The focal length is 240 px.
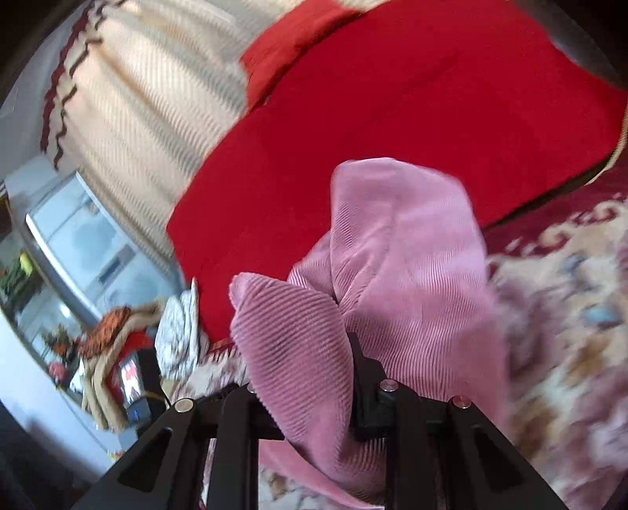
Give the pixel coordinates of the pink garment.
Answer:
[392,243]

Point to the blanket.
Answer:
[569, 314]

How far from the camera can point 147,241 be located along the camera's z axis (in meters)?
1.050

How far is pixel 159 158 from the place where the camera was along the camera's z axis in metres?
0.747

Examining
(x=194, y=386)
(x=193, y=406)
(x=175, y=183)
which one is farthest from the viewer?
(x=175, y=183)

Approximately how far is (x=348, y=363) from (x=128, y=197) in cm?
133.0

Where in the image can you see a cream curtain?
(137,98)

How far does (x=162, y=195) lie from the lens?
33.88 inches

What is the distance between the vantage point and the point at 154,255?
3.537ft

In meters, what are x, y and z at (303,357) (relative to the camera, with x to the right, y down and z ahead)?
(-0.005, 0.027, 0.074)

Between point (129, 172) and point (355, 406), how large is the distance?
50.23 inches

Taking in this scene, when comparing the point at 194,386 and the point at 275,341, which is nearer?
the point at 275,341

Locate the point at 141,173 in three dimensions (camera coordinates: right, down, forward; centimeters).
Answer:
(-80.2, -45.6, 79.7)

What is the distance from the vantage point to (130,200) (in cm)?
89.7

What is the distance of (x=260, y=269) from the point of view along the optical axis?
22.37 inches

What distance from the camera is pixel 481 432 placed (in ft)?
0.158

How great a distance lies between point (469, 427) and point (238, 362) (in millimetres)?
533

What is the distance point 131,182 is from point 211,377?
3.232ft

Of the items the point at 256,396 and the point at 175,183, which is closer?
the point at 256,396

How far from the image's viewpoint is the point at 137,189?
0.854 m
